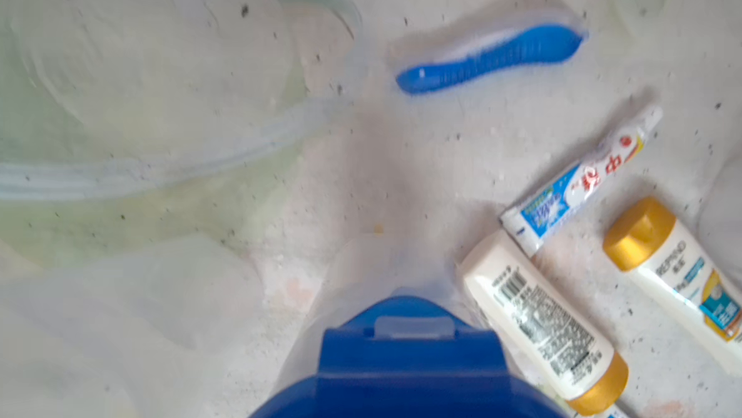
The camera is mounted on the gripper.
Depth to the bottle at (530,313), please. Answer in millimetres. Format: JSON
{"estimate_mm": 238}

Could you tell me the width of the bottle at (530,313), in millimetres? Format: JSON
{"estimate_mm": 38}

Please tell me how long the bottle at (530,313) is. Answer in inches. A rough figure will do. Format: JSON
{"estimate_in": 5}

